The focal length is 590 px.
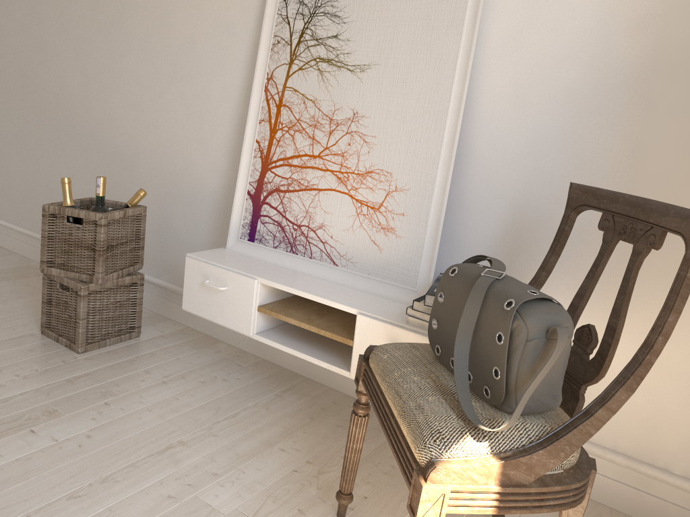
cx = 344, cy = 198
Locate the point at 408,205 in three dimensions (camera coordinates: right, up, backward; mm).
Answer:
(197, -22, -1835)

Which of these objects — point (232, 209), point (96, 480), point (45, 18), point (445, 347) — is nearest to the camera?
point (445, 347)

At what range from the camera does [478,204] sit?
183cm

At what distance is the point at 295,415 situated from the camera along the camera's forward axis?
1.96m

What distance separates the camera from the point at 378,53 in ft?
6.32

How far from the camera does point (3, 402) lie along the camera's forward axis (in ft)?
6.05

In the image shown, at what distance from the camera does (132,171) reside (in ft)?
9.21

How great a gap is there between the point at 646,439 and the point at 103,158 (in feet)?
8.37

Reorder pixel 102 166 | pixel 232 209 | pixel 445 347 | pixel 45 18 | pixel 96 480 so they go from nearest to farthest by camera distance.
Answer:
pixel 445 347 → pixel 96 480 → pixel 232 209 → pixel 102 166 → pixel 45 18

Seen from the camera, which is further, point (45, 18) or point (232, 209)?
point (45, 18)

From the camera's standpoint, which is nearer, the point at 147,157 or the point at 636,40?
the point at 636,40

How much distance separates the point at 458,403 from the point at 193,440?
98cm

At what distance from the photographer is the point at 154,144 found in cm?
270

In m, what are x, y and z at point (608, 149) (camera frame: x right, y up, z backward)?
(0.72, 0.13, -1.61)

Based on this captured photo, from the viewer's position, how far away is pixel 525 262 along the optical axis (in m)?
1.76

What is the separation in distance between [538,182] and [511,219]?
137 millimetres

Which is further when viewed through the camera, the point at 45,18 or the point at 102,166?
the point at 45,18

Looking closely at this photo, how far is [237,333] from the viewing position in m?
2.44

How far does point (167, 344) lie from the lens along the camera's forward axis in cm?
241

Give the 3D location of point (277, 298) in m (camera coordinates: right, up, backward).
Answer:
(-0.23, -0.34, -2.02)

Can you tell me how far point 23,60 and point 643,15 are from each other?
3130 mm

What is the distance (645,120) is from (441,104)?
1.82ft

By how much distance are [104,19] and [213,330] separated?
62.5 inches
